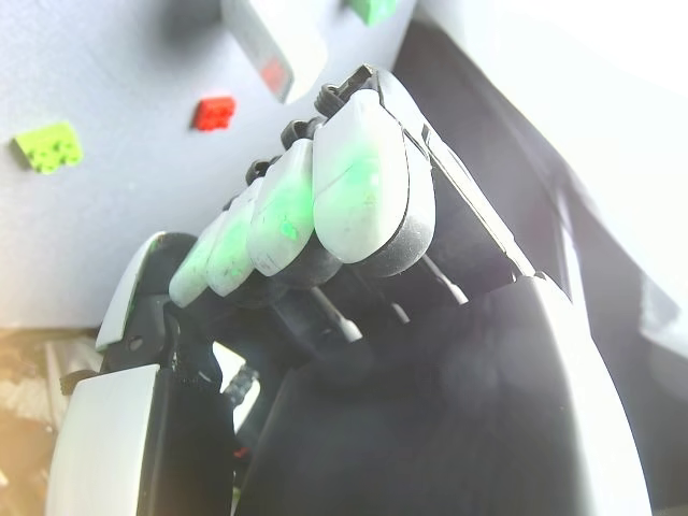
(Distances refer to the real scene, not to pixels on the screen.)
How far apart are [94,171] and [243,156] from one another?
0.177 m

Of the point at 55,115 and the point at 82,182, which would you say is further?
the point at 82,182

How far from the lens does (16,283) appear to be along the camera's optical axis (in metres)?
0.326

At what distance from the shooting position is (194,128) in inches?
12.76

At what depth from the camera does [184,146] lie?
1.105 feet

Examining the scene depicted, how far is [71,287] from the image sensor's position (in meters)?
0.402

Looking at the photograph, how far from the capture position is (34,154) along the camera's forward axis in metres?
0.222

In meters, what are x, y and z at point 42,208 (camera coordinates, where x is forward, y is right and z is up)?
(0.273, -0.256, 0.047)

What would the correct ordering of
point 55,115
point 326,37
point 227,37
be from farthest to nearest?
point 326,37
point 227,37
point 55,115

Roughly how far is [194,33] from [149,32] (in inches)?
1.29

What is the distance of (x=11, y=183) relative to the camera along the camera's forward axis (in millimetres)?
234

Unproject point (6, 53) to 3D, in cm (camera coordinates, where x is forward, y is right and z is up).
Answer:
(16.9, -18.1, 10.9)

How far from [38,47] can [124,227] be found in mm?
230

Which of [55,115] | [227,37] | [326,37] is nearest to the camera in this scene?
[55,115]

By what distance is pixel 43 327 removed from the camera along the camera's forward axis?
1.377ft

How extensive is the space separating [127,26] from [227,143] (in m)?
0.183

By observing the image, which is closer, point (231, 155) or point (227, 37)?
point (227, 37)

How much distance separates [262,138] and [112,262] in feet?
0.780

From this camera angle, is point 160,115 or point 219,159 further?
point 219,159

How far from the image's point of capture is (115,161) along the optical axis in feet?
0.948

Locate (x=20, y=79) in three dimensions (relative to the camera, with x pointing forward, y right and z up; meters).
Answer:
(0.184, -0.188, 0.103)

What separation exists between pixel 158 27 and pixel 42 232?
0.207m

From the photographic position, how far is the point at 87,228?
1.102 feet
